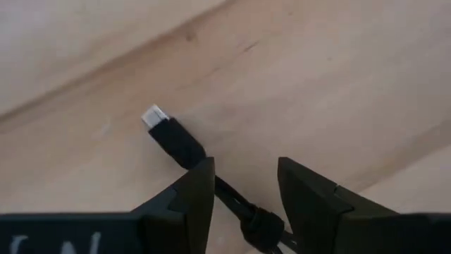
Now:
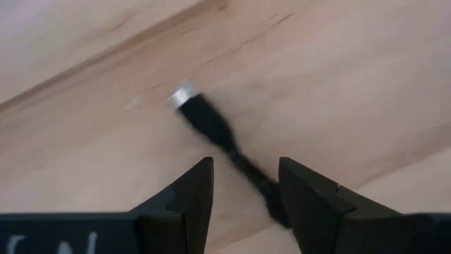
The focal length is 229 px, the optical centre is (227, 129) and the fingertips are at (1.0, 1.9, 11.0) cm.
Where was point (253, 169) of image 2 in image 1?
[227, 188]
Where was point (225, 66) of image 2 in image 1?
[195, 94]
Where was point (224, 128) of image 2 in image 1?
[198, 150]
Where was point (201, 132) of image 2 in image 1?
[174, 155]
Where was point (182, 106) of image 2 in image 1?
[155, 127]
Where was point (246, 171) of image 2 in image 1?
[219, 192]
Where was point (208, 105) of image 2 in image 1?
[181, 128]
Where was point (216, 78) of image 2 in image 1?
[185, 106]
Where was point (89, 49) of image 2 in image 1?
[58, 77]
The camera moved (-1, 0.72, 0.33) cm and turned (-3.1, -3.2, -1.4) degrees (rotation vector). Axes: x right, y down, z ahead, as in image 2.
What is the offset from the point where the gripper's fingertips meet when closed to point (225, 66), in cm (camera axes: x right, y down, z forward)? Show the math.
Same point in image 1: (195, 94)
Lens distortion: small
Without the rotation = (195, 94) rotated by (3.1, 3.2, 1.4) degrees = (209, 81)
Shift in x = 209 - 225 = -16 px
Pixels from centre = 209 - 227 = -18 px
Depth = (focal length × move right - pixels from centre × move ahead) / shift = (229 × (-1) - (-18) × 0.33) / (-16) = (-229 - (-5.94)) / (-16) = -223.06 / (-16) = 13.9 cm
Right of the camera = (x - centre x) × depth / focal length = (225 - 227) × 13.9 / 229 = -0.1 cm
Down from the camera = (y - centre y) × depth / focal length = (66 - 129) × 13.9 / 229 = -3.8 cm
From the fingertips = (right, down, depth) - fingertips = (-0.1, -3.8, 13.9) - (1.0, 1.9, 11.0) = (-1.1, -5.7, 2.9) cm
Would the fingertips close on that exact spot? no
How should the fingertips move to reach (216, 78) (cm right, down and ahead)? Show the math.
Same point in image 1: (185, 106)
Lens distortion: small
Without the rotation = (185, 106) rotated by (3.1, 3.2, 1.4) degrees = (199, 93)
Shift in x = 199 - 216 = -17 px
Pixels from centre = 199 - 227 = -28 px
Depth = (focal length × move right - pixels from centre × move ahead) / shift = (229 × (-1) - (-28) × 0.33) / (-17) = (-229 - (-9.24)) / (-17) = -219.76 / (-17) = 12.9 cm
Right of the camera = (x - centre x) × depth / focal length = (216 - 227) × 12.9 / 229 = -0.6 cm
Down from the camera = (y - centre y) × depth / focal length = (78 - 129) × 12.9 / 229 = -2.9 cm
From the fingertips = (right, down, depth) - fingertips = (-0.6, -2.9, 12.9) - (1.0, 1.9, 11.0) = (-1.6, -4.8, 1.9) cm
Would the fingertips close on that exact spot? no
